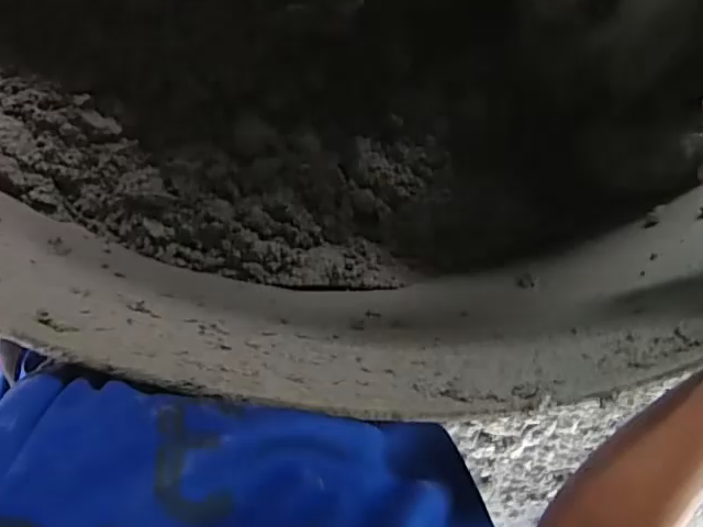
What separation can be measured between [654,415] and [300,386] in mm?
246

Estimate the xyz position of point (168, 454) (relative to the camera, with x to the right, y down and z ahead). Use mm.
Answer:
(-69, 77, 256)

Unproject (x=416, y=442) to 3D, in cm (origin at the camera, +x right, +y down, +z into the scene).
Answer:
(4.1, 9.9, 37.8)

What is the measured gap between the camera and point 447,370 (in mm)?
402

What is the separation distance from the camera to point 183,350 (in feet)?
1.16

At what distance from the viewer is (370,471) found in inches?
13.49

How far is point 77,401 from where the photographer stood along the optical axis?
0.30 meters

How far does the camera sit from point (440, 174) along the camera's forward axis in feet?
2.66

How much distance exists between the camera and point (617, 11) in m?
0.59

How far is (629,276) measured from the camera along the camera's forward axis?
567 millimetres

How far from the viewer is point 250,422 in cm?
29.7

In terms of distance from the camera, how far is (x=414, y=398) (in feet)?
1.19

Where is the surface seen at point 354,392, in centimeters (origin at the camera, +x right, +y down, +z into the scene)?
(0.4, 6.8, 36.1)
